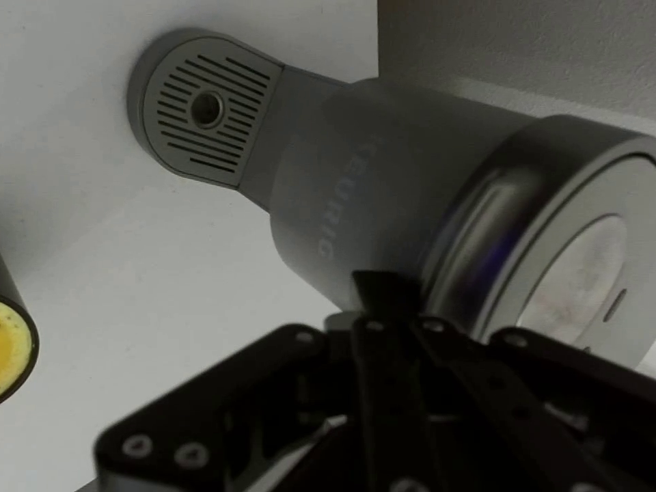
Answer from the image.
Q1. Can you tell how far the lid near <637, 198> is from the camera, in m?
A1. 0.187 meters.

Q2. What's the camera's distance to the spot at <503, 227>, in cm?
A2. 15.2 centimeters.

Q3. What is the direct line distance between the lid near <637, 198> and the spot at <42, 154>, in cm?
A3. 34.9 centimeters.

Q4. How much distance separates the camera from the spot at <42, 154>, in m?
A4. 0.340 meters.

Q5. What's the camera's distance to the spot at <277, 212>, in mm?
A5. 230 millimeters.

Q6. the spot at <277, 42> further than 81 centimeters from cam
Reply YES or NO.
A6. NO.

